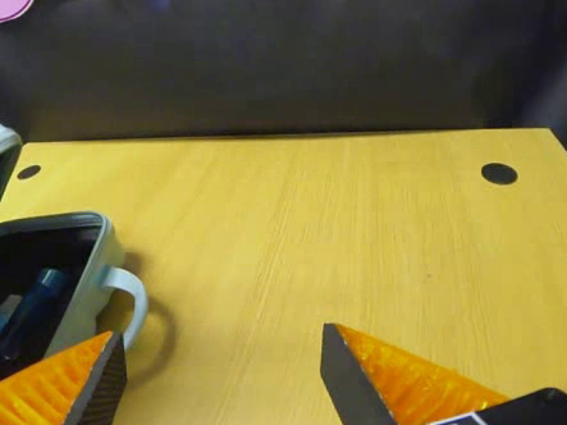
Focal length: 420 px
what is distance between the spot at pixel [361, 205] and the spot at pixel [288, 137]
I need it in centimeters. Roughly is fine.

25 centimeters

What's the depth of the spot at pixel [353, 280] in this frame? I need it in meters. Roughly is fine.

0.47 meters

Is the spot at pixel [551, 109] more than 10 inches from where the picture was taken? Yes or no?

yes

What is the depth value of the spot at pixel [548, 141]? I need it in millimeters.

648 millimeters

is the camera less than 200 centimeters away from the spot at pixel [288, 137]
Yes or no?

yes

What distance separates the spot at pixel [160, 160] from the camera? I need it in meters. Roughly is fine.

0.72 meters

